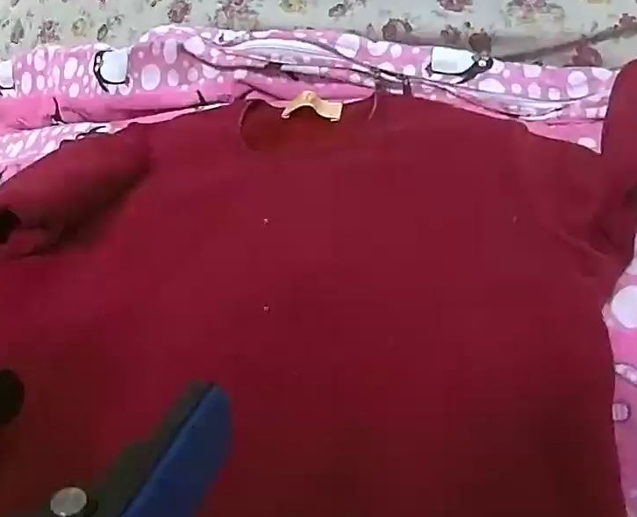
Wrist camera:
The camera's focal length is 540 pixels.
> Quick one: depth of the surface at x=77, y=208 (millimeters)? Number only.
307
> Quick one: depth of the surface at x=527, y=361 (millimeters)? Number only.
187
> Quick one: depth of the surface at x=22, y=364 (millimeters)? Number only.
231
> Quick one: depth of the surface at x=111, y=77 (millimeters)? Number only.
462
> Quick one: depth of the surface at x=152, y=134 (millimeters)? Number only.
424
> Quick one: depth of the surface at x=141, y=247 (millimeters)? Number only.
292
